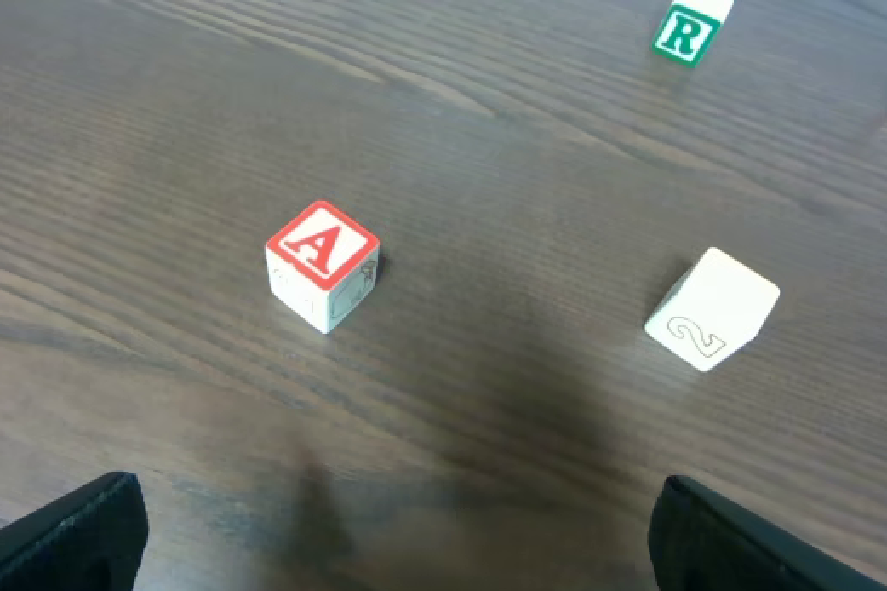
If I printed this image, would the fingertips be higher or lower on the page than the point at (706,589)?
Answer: The fingertips are higher in the image.
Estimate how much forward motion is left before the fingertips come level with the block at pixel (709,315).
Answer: Along the gripper's pointing direction, the block at pixel (709,315) lies ahead of the fingertips by 11 cm.
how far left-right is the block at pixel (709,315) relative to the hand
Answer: The lateral move that lines the hand up with the block at pixel (709,315) is 12 cm right.
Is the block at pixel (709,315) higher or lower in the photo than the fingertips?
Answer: The block at pixel (709,315) is higher in the photo.
